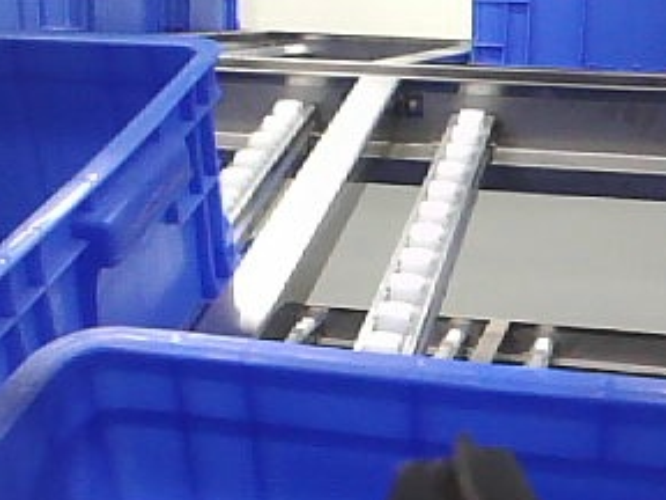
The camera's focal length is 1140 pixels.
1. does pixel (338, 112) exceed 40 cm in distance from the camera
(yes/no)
Yes.
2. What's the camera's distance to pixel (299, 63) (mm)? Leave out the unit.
1136
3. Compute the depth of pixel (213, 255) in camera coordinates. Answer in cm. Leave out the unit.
75.2
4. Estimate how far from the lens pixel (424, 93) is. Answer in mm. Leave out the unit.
1088
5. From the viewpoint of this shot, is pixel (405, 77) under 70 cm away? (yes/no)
No.
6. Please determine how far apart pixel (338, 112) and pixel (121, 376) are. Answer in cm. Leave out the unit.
60.0
